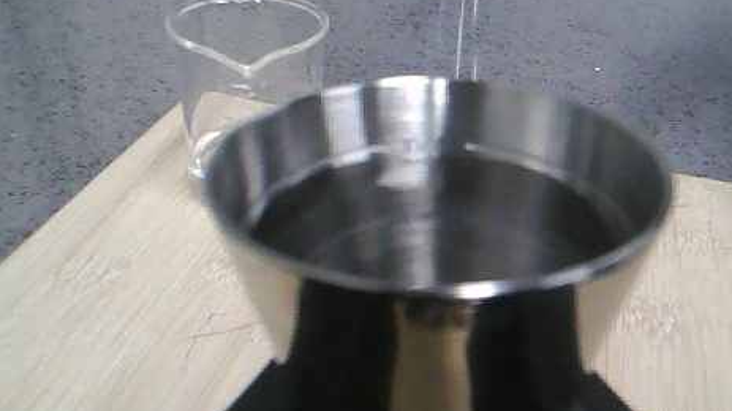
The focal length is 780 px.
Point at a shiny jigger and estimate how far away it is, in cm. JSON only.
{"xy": [437, 239], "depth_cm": 10.1}
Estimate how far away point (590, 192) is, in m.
0.095
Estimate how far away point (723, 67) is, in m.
0.436
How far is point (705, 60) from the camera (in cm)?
44.0
